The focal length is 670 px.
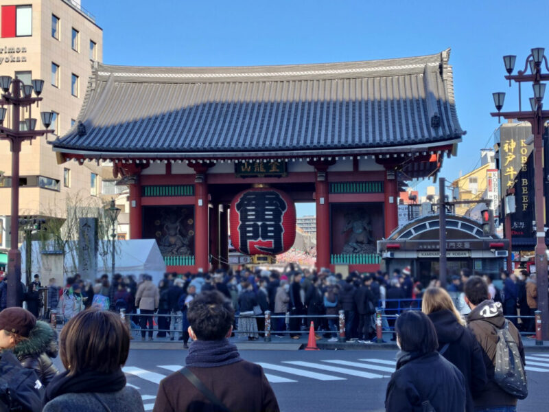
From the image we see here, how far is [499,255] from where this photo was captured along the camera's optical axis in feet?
76.7

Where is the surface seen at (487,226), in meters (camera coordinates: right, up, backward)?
(7.49, -0.74, -23.72)

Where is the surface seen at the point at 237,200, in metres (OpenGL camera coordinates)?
(-1.43, 0.23, -26.20)

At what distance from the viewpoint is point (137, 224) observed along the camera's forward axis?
1077 inches

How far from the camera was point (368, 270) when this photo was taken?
1038 inches

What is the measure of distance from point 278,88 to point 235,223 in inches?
298

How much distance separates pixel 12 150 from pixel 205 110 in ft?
39.0

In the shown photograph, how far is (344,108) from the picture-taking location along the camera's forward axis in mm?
28281

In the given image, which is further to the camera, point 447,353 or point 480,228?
point 480,228

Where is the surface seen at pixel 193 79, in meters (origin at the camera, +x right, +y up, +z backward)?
(-3.73, 5.81, -30.95)

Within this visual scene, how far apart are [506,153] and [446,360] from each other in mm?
39561

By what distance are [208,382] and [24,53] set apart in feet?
141

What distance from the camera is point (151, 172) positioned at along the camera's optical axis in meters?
27.6

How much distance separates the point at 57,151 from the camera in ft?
83.8

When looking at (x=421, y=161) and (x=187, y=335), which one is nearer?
(x=187, y=335)

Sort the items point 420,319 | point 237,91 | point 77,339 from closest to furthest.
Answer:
point 77,339 → point 420,319 → point 237,91

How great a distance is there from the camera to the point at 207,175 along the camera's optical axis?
27234 mm

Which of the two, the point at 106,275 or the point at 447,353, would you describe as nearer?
the point at 447,353

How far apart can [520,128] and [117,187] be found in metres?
34.3

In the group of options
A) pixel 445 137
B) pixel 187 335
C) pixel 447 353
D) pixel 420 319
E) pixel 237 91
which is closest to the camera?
pixel 420 319

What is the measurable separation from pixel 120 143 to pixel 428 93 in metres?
12.6

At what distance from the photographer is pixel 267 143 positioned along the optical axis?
84.1ft

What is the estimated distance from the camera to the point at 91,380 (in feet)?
10.5
